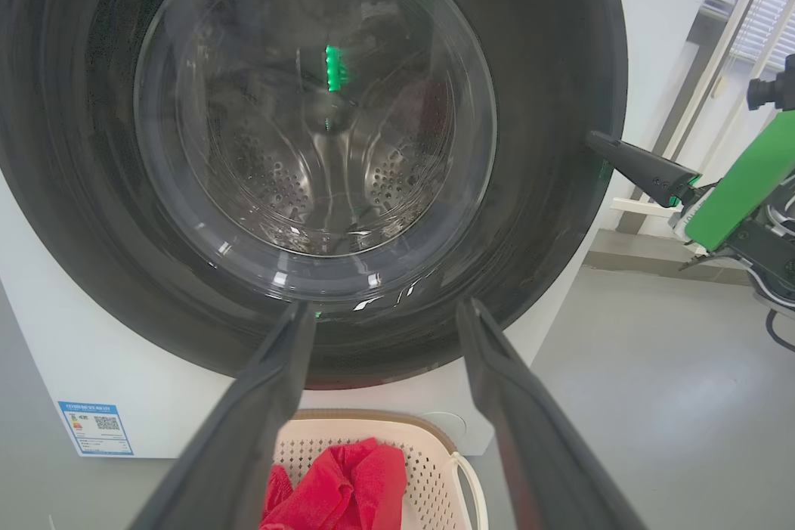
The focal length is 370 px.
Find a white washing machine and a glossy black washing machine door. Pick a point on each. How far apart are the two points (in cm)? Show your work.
White washing machine: at (94, 359), depth ~ 38.9 cm
Glossy black washing machine door: at (90, 175), depth ~ 27.7 cm
Offset across the image ~ 19.7 cm
Depth offset = 38.9 - 27.7 = 11.2 cm
Total distance = sqrt(offset across the image**2 + depth offset**2) = sqrt(19.7**2 + 11.2**2) = 22.7 cm
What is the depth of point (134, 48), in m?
0.258
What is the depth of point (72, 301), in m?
0.351
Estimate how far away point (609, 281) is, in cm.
125.8
